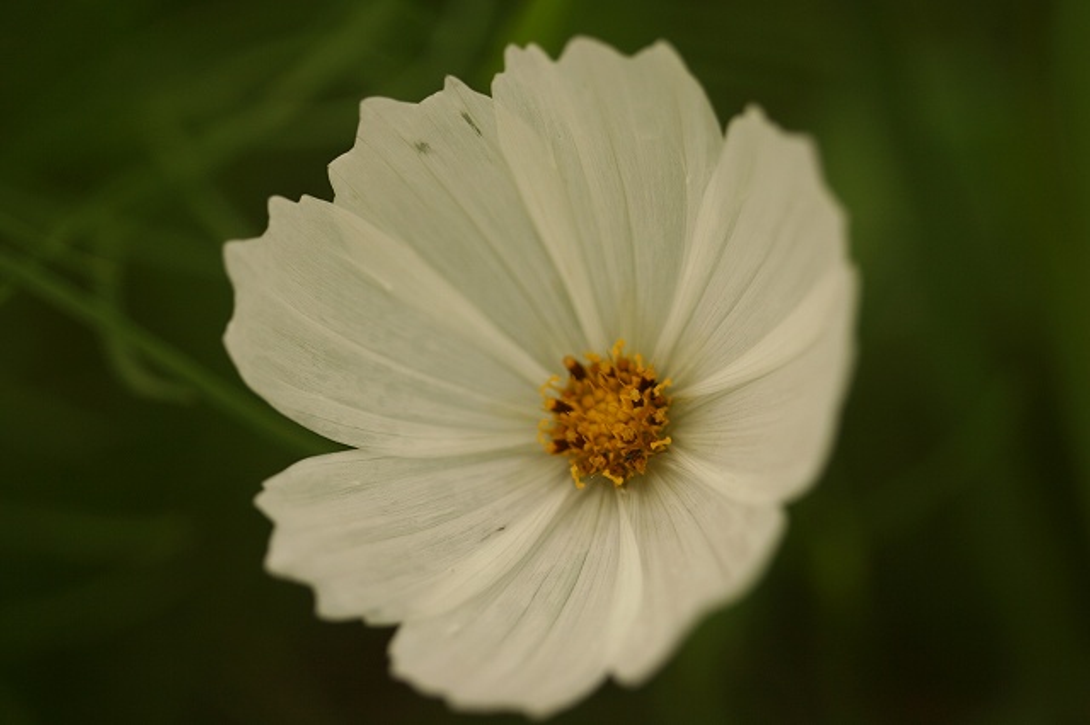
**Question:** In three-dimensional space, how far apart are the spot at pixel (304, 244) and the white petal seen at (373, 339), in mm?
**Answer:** About 13 mm, straight-line.

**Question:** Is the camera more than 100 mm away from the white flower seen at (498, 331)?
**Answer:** yep

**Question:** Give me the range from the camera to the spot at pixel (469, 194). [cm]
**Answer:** I'd say 19.7 cm.

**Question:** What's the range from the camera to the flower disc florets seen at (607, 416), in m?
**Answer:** Somewhere near 0.203 m.

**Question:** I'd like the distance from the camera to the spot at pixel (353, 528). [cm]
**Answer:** Depth: 19.2 cm.

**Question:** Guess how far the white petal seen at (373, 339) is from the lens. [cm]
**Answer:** It's 20.1 cm away.

